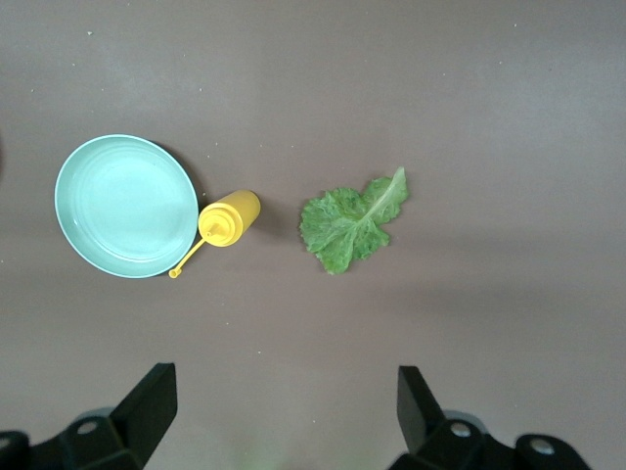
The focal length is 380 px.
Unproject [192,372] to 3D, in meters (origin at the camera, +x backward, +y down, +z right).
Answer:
(-0.602, 0.217, -0.197)

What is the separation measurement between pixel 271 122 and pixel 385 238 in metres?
0.223

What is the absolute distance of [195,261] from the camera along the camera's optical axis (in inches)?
21.96

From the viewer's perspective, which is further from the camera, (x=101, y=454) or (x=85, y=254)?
(x=85, y=254)

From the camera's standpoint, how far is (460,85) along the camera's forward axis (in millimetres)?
493

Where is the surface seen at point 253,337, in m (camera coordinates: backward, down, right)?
(-0.585, 0.155, -0.096)

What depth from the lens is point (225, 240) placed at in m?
0.395

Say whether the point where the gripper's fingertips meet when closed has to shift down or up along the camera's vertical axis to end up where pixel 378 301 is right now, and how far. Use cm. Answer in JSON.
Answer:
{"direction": "down", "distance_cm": 3.6}

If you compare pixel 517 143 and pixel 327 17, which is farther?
pixel 517 143

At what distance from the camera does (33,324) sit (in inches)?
23.11

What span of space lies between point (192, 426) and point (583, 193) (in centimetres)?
69.8

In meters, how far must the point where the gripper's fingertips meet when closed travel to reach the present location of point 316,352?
0.443

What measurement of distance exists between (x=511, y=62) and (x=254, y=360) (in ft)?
1.828

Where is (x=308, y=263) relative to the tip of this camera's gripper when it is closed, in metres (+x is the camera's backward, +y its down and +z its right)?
(-0.391, -0.020, 0.001)

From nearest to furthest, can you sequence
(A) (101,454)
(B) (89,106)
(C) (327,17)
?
1. (A) (101,454)
2. (C) (327,17)
3. (B) (89,106)

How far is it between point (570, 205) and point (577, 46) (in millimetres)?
205

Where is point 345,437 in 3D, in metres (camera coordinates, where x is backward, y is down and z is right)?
(-0.626, 0.333, 0.050)

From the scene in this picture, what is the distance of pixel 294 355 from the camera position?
0.591m

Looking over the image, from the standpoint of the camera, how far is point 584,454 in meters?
0.624

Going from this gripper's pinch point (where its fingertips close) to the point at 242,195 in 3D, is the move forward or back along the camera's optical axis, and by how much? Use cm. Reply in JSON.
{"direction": "forward", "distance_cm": 31.5}

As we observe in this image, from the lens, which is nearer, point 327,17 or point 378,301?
point 327,17

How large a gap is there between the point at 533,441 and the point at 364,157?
449mm

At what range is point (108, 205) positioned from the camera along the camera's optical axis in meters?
0.534

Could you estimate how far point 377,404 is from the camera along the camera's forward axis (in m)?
0.609

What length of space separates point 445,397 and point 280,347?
27.7 cm

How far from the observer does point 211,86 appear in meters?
0.499

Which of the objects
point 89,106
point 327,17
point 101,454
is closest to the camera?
point 101,454
